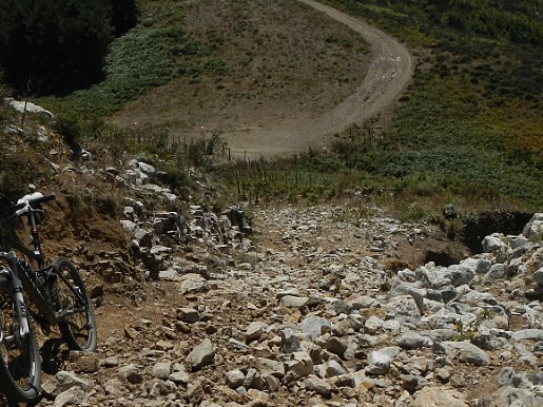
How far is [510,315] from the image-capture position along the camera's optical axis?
7.52m

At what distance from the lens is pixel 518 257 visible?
31.6 ft

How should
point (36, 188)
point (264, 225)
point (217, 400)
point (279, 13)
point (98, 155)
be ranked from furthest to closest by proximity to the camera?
point (279, 13) → point (264, 225) → point (98, 155) → point (36, 188) → point (217, 400)

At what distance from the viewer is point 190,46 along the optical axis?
53459mm

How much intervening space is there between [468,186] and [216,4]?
47.4 meters

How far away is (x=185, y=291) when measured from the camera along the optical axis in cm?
753

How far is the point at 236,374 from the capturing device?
518 centimetres

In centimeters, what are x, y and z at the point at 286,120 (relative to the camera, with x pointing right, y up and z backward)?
(102, 543, -4035)

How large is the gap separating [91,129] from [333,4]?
60.0 metres

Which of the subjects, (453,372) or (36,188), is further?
(36,188)

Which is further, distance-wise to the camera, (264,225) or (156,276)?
(264,225)

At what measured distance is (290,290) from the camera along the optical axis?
794cm

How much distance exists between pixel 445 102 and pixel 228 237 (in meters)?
35.0

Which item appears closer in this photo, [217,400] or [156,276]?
[217,400]

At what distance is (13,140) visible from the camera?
768 centimetres

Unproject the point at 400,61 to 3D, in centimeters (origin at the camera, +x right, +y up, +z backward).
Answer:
(1072, 1181, -5027)

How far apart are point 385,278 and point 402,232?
3.87 metres

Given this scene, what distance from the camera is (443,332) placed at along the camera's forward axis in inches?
250

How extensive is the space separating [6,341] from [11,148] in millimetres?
3381

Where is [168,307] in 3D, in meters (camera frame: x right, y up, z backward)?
(-1.14, -1.16, -7.07)

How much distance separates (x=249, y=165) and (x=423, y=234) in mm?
13064

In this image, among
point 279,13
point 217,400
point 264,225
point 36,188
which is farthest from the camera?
point 279,13

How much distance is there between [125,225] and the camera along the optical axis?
8167 mm
